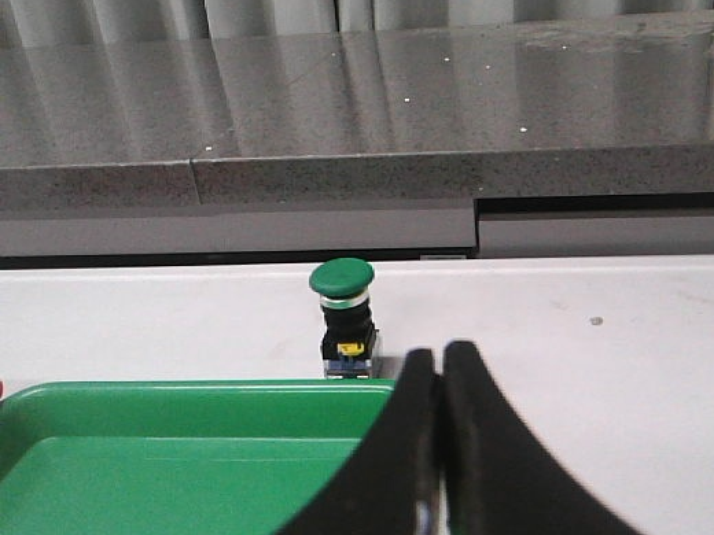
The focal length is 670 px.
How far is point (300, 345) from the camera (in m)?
0.472
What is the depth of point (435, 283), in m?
0.534
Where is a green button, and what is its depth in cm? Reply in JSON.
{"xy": [343, 276], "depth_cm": 39.8}
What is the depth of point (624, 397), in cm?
39.9
